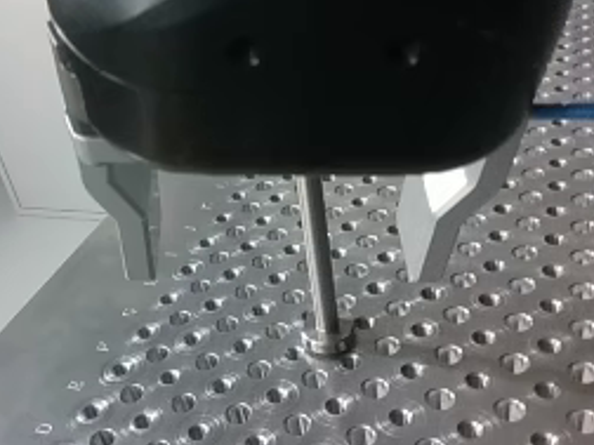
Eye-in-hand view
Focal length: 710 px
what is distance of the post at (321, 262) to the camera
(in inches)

Approx. 9.3 inches.

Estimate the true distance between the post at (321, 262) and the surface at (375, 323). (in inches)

Approx. 1.6 inches.

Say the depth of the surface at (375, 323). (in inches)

Approx. 10.3 inches.

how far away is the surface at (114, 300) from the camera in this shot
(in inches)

Approx. 11.4 inches.

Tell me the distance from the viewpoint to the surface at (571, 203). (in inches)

Approx. 12.2 inches.

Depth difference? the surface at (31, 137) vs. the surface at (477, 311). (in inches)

Approx. 53.0 inches.

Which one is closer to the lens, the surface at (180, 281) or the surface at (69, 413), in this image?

The surface at (69, 413).

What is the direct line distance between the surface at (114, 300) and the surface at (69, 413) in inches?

Approx. 2.4 inches.

